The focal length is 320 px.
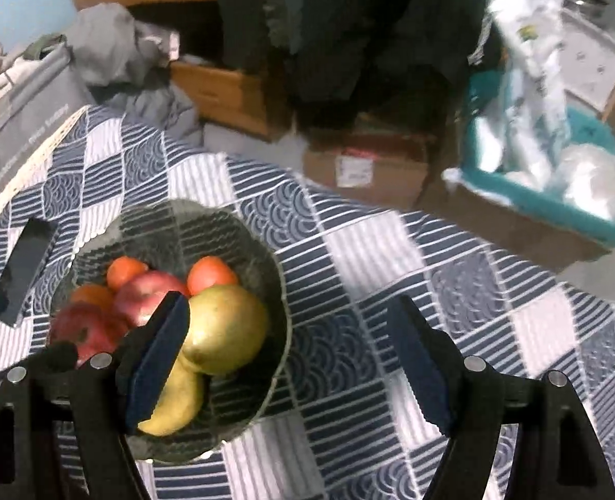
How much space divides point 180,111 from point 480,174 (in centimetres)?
79.6

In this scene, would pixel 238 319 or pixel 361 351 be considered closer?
pixel 238 319

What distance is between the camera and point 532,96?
33.5 centimetres

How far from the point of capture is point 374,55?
1.576 feet

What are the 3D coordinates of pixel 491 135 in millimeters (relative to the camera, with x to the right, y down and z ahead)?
(309, -179, 438)

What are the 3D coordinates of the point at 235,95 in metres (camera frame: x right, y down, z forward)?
(-0.186, -0.399, 0.745)

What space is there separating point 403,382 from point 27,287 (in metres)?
0.437

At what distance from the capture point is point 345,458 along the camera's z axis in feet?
0.689

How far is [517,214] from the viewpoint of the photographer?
400mm

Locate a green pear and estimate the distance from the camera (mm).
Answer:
[226, 329], 212 mm

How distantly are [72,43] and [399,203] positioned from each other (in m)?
0.864

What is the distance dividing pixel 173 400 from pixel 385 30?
57.6 cm

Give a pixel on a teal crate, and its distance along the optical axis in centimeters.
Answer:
(553,203), 35.0 centimeters

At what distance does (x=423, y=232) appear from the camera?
29.5 centimetres

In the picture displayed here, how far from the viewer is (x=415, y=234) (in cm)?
29.3

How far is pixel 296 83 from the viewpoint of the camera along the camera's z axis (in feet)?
1.567

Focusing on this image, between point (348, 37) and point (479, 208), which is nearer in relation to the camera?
point (348, 37)

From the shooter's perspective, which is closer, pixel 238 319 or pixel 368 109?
pixel 238 319

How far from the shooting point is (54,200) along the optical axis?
13.59 inches

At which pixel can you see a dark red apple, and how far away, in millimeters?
[86, 332], 170 millimeters

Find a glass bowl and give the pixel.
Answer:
(269, 295)
